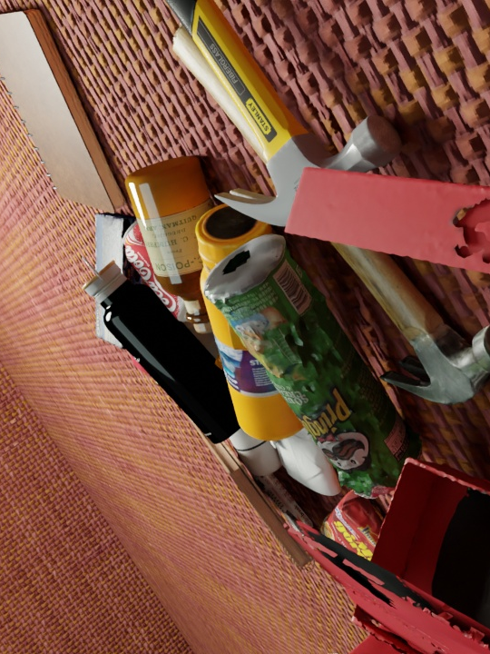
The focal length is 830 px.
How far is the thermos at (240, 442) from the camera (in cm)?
92.4
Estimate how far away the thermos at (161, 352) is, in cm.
84.9
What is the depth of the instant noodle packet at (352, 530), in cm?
88.1
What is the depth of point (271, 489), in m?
1.06
